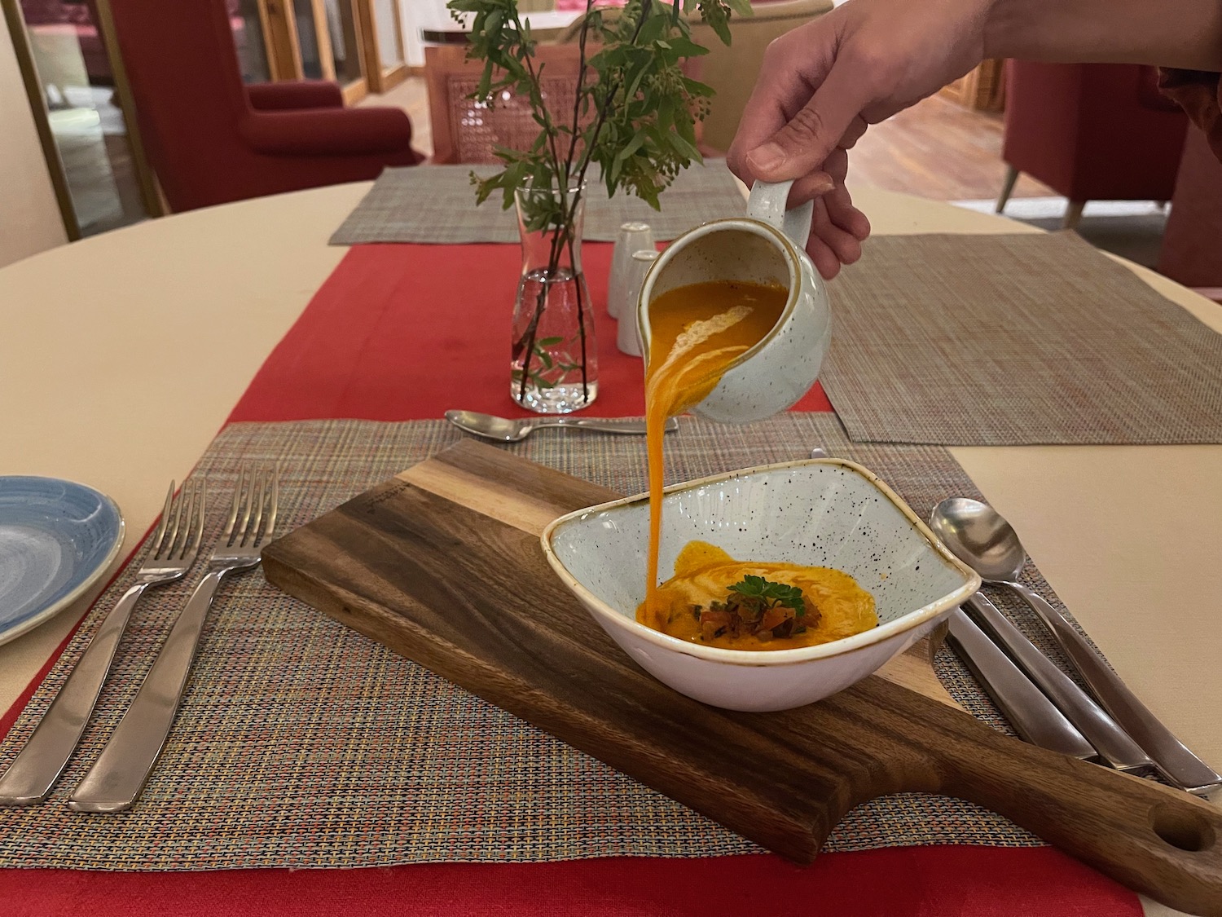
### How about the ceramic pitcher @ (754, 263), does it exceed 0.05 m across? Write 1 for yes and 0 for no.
1

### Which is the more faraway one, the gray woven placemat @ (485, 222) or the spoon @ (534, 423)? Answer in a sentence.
Out of the gray woven placemat @ (485, 222) and the spoon @ (534, 423), the one further from the camera is the gray woven placemat.

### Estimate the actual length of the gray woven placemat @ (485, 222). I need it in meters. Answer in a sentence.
Along its longest axis, the gray woven placemat @ (485, 222) measures 0.383 m.

